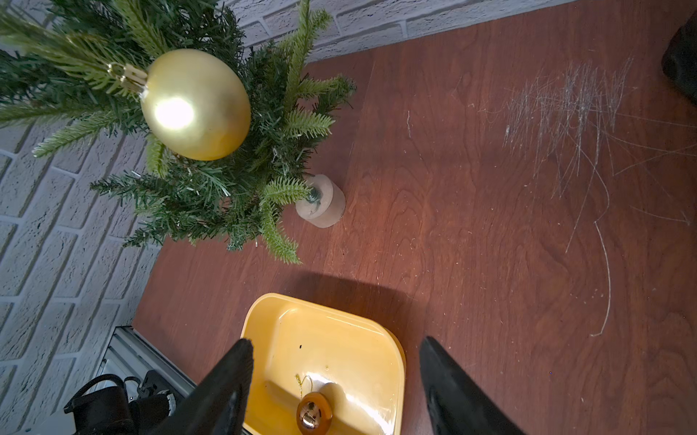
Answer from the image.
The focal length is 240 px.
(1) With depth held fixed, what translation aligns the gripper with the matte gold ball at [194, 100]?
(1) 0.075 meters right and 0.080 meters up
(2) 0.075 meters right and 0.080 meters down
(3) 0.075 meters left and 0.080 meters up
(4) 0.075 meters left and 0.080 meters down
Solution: 3
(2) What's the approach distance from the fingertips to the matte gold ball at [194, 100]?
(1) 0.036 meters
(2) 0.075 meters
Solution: 2
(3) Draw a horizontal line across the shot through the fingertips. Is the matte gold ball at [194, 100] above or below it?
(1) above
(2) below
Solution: 1
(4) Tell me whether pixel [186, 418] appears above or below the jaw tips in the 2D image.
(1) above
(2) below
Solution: 2
